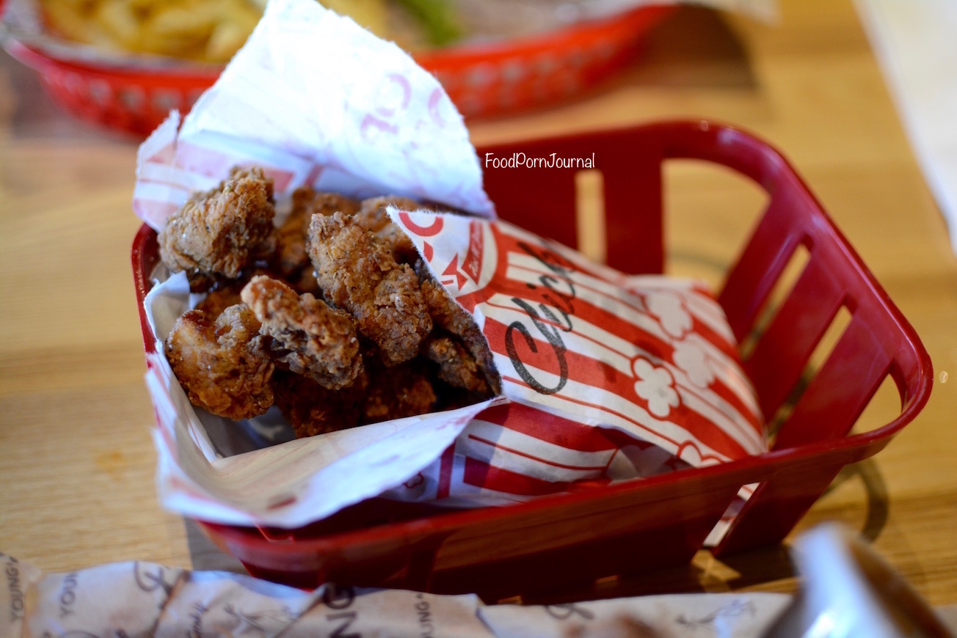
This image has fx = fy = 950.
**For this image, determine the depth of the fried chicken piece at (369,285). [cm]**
about 27.0 centimetres

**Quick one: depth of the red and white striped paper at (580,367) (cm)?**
about 28.1 centimetres

